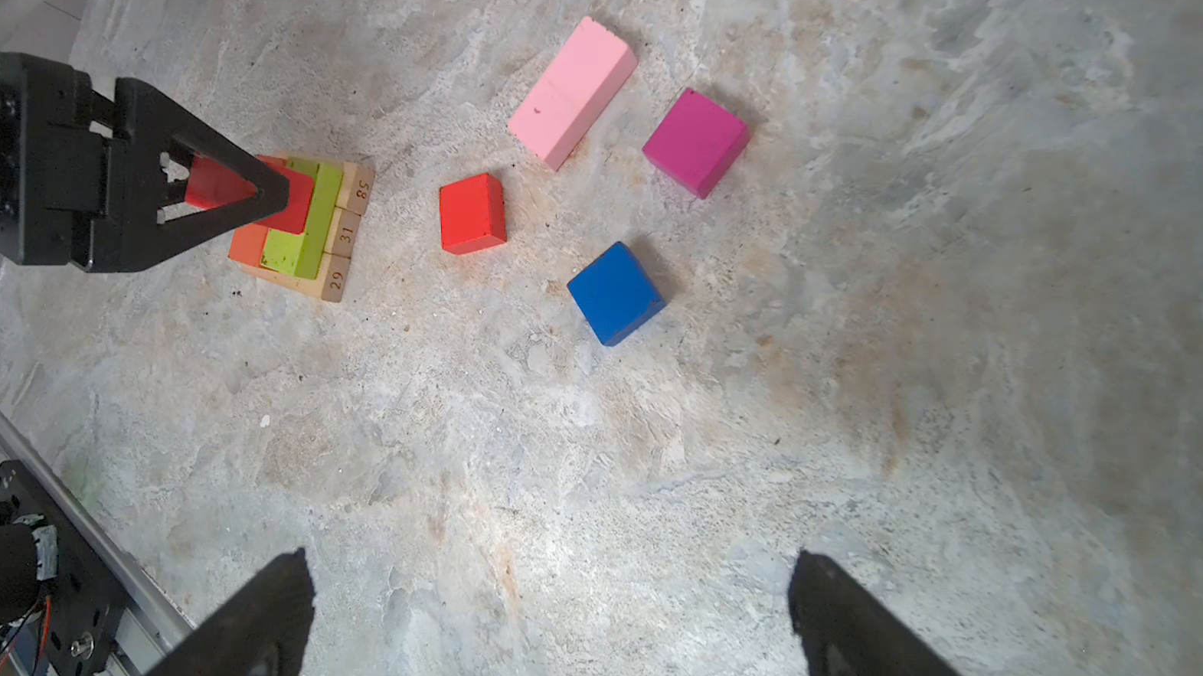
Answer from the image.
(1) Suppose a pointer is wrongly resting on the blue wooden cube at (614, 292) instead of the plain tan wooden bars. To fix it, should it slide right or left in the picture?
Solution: Left.
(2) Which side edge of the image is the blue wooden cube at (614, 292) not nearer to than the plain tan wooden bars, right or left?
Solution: Left.
